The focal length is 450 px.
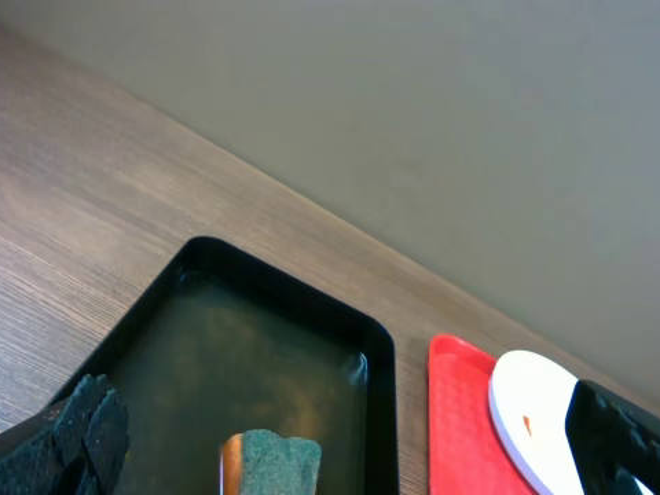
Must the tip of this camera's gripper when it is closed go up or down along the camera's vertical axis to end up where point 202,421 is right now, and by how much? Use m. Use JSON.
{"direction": "down", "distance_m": 0.072}

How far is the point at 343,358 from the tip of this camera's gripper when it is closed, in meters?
0.292

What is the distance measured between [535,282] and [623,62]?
0.977 feet

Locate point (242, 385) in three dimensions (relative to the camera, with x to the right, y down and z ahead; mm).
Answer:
(-60, 95, 310)

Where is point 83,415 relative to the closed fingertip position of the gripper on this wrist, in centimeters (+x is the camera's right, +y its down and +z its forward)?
(-4.8, -0.3, -1.2)

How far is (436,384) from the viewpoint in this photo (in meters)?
0.420

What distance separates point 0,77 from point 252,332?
0.394 metres

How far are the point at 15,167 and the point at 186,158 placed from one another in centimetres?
18.9

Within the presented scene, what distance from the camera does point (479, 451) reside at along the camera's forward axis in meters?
0.374

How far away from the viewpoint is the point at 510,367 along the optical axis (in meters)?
0.461

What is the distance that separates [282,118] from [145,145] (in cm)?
17.5

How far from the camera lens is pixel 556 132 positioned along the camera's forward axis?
539 millimetres

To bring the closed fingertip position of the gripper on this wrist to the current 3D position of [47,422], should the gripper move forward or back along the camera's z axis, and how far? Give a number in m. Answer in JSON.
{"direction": "back", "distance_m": 0.020}

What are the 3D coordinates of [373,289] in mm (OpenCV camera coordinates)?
(50, 48, 513)

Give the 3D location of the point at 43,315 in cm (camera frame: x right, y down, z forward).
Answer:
(-17.8, 4.2, 28.1)

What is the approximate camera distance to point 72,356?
0.885 ft

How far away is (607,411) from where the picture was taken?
7.9cm

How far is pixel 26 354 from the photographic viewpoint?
0.258m

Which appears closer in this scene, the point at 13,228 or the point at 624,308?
the point at 13,228

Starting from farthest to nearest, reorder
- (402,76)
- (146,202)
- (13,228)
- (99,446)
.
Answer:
(402,76) > (146,202) > (13,228) > (99,446)

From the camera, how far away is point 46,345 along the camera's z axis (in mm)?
267

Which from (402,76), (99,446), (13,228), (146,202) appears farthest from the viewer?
(402,76)

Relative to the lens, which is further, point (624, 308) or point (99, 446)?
point (624, 308)

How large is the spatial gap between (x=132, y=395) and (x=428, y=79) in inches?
18.29

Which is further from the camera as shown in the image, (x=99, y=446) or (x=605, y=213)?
(x=605, y=213)

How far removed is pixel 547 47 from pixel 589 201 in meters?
0.202

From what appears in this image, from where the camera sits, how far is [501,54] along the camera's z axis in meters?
0.513
